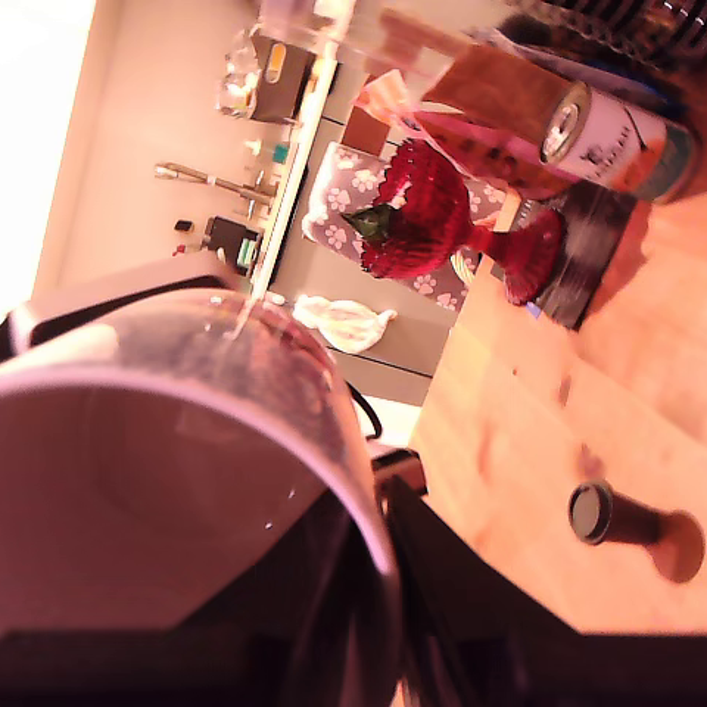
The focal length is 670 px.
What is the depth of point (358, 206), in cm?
92.9
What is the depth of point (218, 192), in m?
2.228
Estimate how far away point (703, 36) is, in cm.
43.2
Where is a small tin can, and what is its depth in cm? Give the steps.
Pixel: (603, 139)
Endpoints: (552, 118), (689, 176)
Size in the image = √((689 - 552)² + (176 - 118)²) = 149 px
Physical size ≈ 9.5 cm
Distance from the camera = focal length · physical size / size in the image = 670 · 9.5 / 149 = 42.7 cm
